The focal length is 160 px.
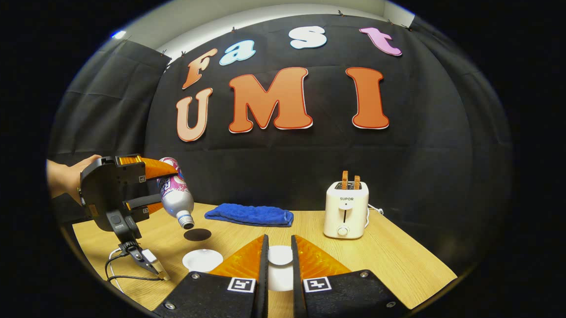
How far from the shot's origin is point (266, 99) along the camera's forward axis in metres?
0.640

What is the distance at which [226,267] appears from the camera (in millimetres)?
79

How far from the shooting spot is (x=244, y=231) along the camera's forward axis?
0.471 meters

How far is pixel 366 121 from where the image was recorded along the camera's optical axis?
0.507 metres

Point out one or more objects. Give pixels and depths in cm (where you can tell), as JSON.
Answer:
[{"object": "table", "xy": [394, 267]}, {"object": "white teacup lid", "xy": [280, 256]}, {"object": "blue towel", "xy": [251, 215], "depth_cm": 56.8}, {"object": "dark round coaster", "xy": [197, 235], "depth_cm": 41.3}, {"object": "cable", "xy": [134, 277]}, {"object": "cream toaster", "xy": [345, 210], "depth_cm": 36.2}]

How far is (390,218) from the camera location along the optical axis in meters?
0.507

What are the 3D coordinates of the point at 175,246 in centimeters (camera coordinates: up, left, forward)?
(-28.9, 31.6, 31.0)

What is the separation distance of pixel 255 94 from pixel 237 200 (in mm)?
572

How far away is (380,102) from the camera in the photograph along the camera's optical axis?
0.478 metres

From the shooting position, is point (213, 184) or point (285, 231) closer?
point (285, 231)

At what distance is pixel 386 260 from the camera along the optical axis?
22.0 centimetres

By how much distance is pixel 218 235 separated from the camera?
42.8 cm

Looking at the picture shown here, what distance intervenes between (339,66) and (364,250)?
0.747m

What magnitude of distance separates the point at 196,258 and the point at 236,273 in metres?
0.221

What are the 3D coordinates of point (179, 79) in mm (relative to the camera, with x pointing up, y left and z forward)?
(739, 811, 890)

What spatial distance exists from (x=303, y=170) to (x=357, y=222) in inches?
12.84

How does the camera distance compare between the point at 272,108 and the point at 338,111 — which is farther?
the point at 272,108

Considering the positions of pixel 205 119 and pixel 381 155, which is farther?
pixel 205 119
